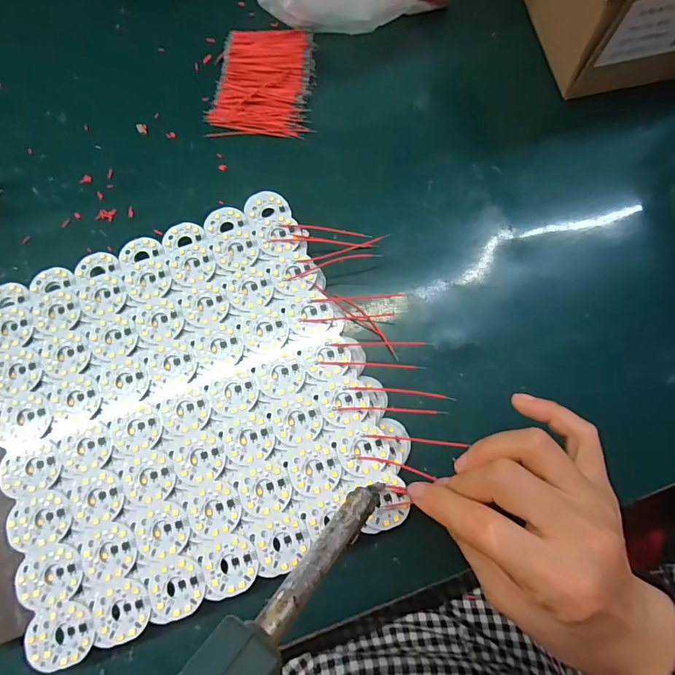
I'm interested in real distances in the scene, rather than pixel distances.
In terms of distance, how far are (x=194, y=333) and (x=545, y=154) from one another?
0.959 ft

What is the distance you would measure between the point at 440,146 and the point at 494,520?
10.45 inches

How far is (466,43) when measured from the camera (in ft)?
1.197

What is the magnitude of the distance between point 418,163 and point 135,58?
0.823 ft

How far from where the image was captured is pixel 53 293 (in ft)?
0.961

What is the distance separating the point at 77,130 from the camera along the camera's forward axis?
1.131ft

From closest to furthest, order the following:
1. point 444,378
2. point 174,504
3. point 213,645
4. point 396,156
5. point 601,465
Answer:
1. point 213,645
2. point 601,465
3. point 174,504
4. point 444,378
5. point 396,156

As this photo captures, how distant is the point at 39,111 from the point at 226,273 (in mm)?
217

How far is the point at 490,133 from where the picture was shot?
33.7 cm

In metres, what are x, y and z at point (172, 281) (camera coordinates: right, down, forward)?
(-0.111, -0.038, 0.294)

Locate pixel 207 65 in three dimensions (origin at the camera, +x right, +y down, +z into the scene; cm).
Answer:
(-10.7, -22.4, 36.1)

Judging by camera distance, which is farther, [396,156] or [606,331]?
[396,156]

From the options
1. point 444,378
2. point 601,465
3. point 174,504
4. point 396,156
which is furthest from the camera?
point 396,156

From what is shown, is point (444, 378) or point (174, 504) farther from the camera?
point (444, 378)

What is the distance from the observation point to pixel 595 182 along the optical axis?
331mm

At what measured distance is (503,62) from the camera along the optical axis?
0.355 metres

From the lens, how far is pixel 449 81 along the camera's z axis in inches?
13.83

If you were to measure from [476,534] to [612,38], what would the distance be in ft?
1.087

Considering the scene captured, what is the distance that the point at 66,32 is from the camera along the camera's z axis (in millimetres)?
370

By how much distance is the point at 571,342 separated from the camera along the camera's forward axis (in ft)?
0.974

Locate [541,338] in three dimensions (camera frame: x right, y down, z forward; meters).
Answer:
(0.139, 0.001, 0.299)

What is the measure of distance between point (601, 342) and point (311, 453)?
20.6 cm

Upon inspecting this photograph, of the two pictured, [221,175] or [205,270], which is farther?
[221,175]
